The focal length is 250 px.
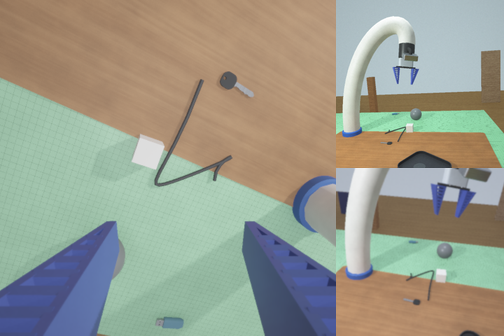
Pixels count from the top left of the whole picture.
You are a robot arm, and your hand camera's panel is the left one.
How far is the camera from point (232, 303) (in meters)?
0.431

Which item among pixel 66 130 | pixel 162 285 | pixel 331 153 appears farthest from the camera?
pixel 162 285

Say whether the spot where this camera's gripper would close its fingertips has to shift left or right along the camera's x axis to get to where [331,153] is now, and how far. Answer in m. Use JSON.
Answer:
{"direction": "right", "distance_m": 0.241}

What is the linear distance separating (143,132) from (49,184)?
0.143 metres

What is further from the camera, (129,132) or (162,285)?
(162,285)

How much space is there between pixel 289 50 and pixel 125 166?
26.5cm

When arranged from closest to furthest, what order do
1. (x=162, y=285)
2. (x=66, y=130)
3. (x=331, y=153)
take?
(x=66, y=130) < (x=331, y=153) < (x=162, y=285)

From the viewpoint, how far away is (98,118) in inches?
12.70

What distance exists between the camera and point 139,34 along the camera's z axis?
30.1cm

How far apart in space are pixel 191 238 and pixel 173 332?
7.18 inches

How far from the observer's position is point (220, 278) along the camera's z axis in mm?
414

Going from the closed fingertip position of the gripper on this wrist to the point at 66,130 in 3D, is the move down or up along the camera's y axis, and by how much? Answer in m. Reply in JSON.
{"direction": "up", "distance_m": 0.080}

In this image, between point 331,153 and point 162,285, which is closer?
point 331,153

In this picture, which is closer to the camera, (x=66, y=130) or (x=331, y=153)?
(x=66, y=130)

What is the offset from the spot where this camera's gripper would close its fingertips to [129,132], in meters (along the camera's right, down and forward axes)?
(-0.056, -0.079, 0.211)

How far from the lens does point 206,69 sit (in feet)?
1.047

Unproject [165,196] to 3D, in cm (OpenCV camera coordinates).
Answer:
(-0.3, 4.1, 36.3)

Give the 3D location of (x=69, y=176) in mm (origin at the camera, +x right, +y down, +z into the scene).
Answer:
(-130, 12, 341)

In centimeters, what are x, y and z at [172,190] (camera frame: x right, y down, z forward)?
(0.7, 3.3, 36.2)

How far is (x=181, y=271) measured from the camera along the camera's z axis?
40.1 centimetres

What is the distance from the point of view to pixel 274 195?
0.380m

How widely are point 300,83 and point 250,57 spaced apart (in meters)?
0.081

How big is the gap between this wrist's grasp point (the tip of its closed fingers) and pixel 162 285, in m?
0.325

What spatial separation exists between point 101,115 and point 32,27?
118 mm

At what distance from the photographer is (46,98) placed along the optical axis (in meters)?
0.312

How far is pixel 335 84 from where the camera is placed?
1.121ft

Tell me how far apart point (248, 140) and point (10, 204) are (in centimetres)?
33.3
